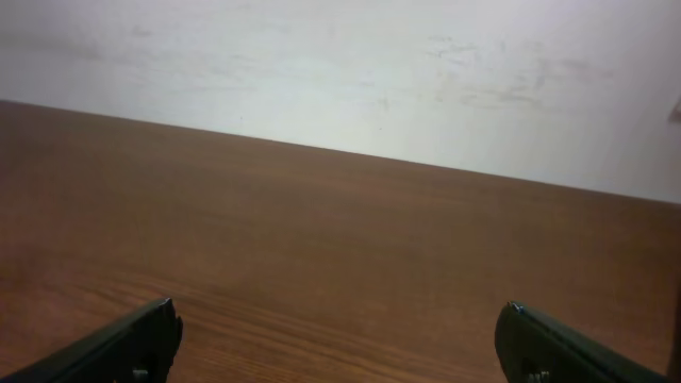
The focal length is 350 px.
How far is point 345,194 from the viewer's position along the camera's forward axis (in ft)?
1.67

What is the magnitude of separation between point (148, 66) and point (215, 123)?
0.530ft

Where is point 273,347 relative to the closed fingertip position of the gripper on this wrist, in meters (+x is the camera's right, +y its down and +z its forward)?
(-0.051, 0.093, 0.185)

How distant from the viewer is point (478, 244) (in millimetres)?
423

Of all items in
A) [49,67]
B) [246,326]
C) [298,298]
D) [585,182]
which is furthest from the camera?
[49,67]

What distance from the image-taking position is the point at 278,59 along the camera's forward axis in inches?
23.29

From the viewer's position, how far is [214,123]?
67.7 centimetres

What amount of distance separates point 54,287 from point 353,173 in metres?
0.40

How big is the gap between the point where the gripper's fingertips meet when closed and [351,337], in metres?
0.22

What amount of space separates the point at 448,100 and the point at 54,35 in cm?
75.4

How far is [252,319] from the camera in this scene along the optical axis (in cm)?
30.2

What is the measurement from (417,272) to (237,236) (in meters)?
0.21

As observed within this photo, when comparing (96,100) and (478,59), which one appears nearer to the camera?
(478,59)

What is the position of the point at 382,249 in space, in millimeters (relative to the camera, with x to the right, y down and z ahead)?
(52, 69, 402)

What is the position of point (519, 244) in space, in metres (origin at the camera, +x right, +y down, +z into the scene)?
(0.228, 0.067, 0.429)

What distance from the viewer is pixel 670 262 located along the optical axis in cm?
41.6

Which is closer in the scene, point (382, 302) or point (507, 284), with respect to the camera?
point (382, 302)

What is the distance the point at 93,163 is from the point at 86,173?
36mm

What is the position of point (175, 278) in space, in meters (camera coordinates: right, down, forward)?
(-0.161, 0.087, 0.340)

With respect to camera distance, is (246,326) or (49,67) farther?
(49,67)

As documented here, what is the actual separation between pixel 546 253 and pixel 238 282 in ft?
1.18

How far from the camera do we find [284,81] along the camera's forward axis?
0.61m

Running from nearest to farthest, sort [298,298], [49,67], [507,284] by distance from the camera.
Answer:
1. [298,298]
2. [507,284]
3. [49,67]

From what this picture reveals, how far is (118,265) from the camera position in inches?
13.77

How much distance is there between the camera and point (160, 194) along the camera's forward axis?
1.561 ft

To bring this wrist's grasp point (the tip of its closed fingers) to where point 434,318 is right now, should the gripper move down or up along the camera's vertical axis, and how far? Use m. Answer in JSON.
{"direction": "down", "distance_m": 0.083}

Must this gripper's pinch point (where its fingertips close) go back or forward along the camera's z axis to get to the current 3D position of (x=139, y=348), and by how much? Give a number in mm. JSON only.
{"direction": "back", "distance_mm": 18}
